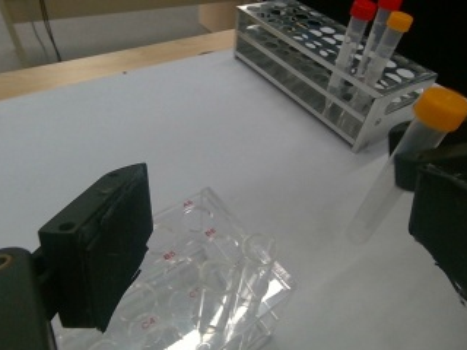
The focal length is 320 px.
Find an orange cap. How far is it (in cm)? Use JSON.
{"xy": [442, 108], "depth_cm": 13.8}
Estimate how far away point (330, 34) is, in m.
0.39
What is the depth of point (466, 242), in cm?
7.4
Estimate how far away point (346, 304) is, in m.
0.23
